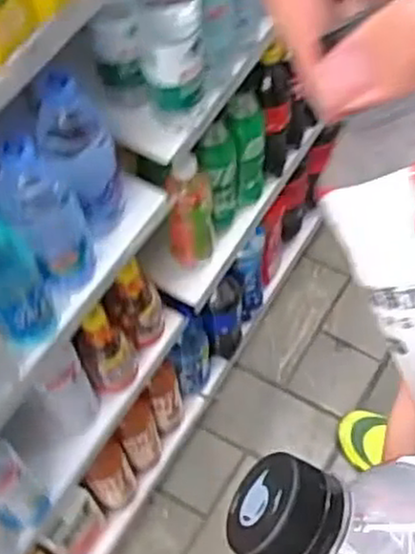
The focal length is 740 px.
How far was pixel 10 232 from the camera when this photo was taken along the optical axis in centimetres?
68.7

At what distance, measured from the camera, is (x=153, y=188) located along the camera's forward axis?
34.34 inches

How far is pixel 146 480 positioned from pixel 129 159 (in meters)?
0.640

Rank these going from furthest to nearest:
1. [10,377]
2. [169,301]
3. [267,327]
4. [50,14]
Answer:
[267,327] > [169,301] > [10,377] > [50,14]

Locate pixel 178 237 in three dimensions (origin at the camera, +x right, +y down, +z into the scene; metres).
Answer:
(-0.039, -0.054, 1.052)

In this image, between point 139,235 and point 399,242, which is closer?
point 399,242

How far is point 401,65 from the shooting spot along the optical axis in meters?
0.204

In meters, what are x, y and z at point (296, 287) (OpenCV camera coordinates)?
(0.192, 0.025, 1.597)

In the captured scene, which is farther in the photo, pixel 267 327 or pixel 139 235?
pixel 267 327

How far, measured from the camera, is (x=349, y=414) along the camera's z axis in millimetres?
1373

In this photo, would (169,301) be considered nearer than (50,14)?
No

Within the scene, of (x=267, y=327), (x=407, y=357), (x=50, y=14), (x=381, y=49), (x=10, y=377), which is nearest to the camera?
(x=381, y=49)

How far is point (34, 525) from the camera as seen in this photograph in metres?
0.974

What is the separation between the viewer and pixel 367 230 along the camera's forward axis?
0.745 feet

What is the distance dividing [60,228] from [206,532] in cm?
82.6

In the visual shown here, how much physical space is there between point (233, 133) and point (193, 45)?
10.85 inches

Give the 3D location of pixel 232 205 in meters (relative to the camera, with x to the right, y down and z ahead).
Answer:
(0.038, -0.104, 1.117)

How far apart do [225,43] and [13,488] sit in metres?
0.561

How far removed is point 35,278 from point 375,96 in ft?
1.858

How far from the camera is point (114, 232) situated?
83.5cm

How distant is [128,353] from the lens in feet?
3.261

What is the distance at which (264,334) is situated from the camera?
155.7 cm

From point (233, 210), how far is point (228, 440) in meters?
0.519
